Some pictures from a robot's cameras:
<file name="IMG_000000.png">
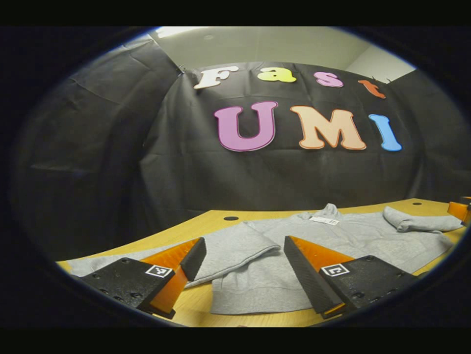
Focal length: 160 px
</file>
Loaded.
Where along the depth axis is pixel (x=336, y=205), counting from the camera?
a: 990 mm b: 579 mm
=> b: 579 mm
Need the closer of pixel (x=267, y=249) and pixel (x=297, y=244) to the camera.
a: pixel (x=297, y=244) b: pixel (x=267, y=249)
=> a: pixel (x=297, y=244)
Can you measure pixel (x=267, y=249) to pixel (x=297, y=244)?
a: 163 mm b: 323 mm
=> a: 163 mm
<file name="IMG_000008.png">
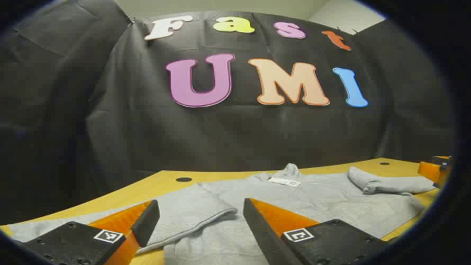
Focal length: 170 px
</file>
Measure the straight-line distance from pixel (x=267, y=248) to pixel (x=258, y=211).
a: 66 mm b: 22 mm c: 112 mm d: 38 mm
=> d: 38 mm
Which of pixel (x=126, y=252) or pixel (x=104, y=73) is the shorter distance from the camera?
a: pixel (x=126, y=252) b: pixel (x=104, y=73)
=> a: pixel (x=126, y=252)
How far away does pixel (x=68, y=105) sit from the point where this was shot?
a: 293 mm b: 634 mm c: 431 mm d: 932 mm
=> c: 431 mm
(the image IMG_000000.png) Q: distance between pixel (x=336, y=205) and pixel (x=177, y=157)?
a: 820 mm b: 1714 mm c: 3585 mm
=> a: 820 mm
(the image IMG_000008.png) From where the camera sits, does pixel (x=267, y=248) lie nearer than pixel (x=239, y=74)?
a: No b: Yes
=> b: Yes
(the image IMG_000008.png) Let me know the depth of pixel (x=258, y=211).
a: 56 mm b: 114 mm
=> b: 114 mm
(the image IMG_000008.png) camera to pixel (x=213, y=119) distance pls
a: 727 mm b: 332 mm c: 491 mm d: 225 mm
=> a: 727 mm
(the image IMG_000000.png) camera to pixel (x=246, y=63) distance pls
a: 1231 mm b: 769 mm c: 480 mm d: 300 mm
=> b: 769 mm
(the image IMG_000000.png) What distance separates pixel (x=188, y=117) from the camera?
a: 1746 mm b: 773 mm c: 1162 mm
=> b: 773 mm
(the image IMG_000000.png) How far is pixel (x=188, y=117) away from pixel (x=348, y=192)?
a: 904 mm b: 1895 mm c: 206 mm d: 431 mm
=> a: 904 mm
